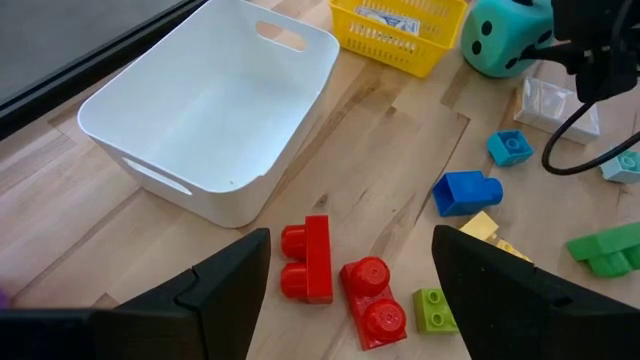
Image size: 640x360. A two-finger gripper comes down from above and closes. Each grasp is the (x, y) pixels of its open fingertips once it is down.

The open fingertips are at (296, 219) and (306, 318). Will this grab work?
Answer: Yes

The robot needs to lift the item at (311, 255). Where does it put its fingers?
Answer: [[268, 265], [339, 263]]

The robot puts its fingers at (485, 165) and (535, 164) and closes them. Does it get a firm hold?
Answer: Yes

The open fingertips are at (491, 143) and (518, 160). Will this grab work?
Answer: No

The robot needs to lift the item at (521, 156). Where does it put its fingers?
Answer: [[490, 126], [522, 183]]

